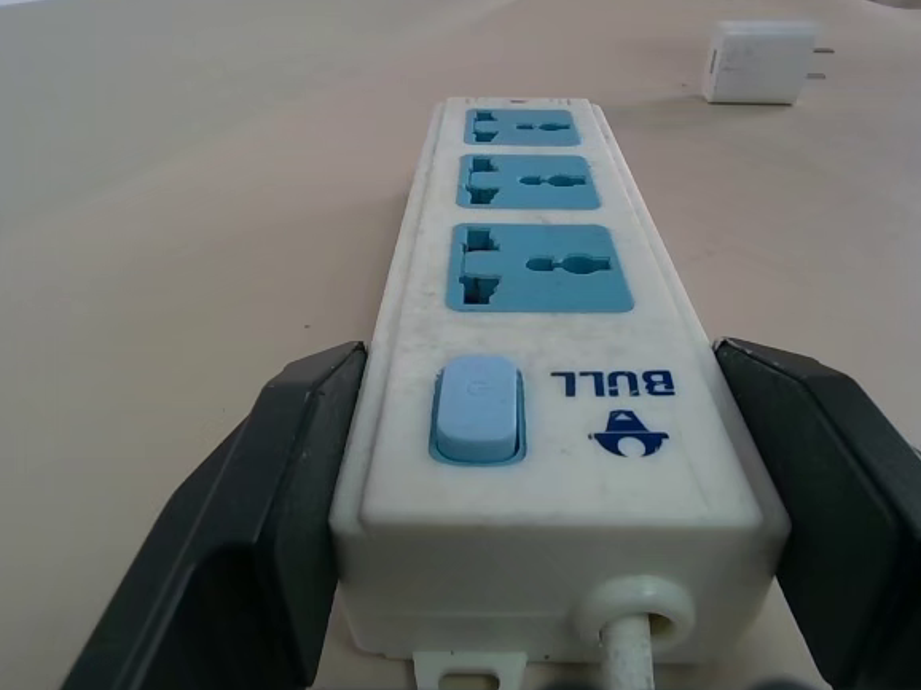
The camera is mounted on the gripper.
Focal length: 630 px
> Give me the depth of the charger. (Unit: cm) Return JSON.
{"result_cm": 30.1}
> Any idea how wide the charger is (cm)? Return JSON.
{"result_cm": 4.8}
